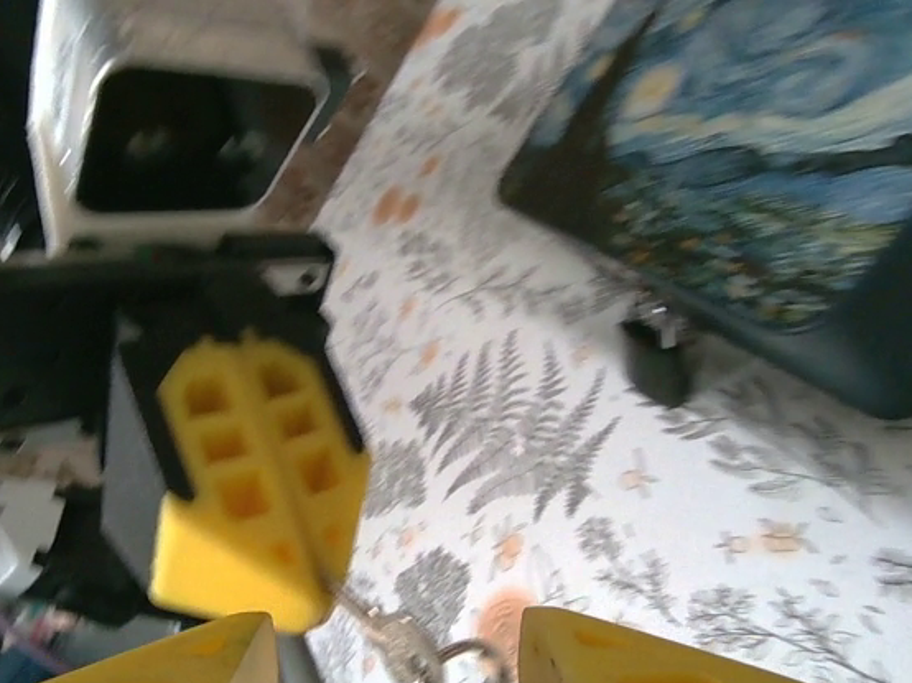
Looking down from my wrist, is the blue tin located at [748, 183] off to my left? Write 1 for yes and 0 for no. 0
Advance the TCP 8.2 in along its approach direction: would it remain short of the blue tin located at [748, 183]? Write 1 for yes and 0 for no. 0
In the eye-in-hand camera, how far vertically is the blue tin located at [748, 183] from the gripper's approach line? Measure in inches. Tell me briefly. Around 1.9 in up, I think.
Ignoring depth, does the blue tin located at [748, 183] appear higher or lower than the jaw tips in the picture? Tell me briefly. In the picture, the blue tin located at [748, 183] appears higher than the jaw tips.
